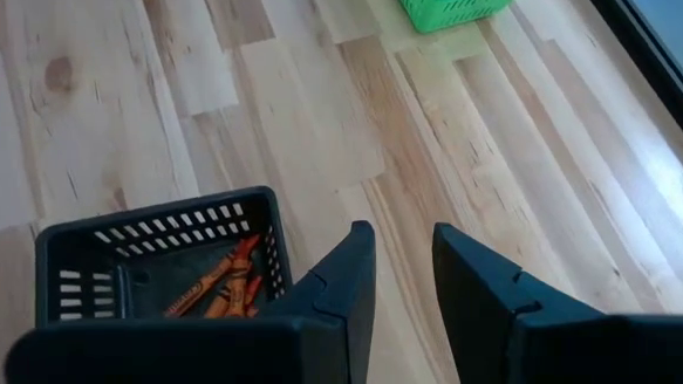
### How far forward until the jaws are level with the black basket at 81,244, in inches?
2.8 inches

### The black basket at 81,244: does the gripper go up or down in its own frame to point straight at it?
down

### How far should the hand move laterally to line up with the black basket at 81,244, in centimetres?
left 16.1 centimetres

